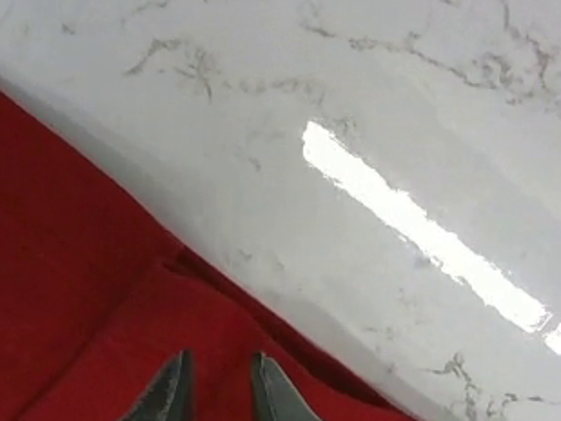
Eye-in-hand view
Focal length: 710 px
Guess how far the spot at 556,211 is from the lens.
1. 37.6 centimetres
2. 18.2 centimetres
2.
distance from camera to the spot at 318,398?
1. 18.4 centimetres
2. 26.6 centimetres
1.
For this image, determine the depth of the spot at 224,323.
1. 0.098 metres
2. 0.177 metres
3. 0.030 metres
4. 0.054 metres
2.
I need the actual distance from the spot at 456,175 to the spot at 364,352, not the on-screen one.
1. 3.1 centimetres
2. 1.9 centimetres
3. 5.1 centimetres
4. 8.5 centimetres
3.
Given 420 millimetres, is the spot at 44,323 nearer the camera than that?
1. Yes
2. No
1.
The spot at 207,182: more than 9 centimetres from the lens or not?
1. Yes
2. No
1.
